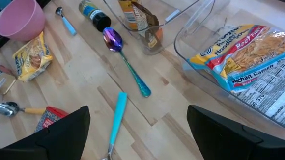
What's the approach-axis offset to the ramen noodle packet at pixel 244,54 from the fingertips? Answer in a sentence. The gripper's remaining advance to be level with the ramen noodle packet at pixel 244,54 is 6.0 inches.
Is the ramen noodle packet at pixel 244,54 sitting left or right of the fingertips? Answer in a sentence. Compared with the jaws, the ramen noodle packet at pixel 244,54 is off to the right.
